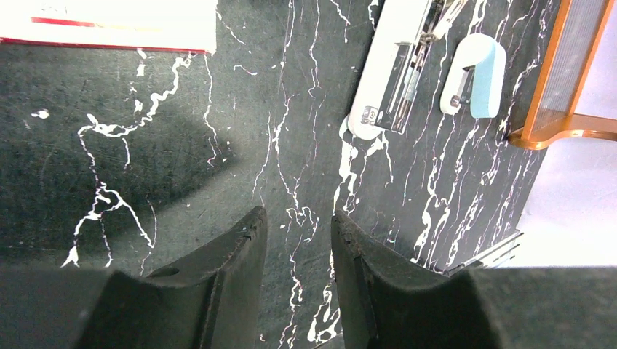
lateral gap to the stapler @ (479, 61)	right 145 mm
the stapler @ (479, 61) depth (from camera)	252 mm
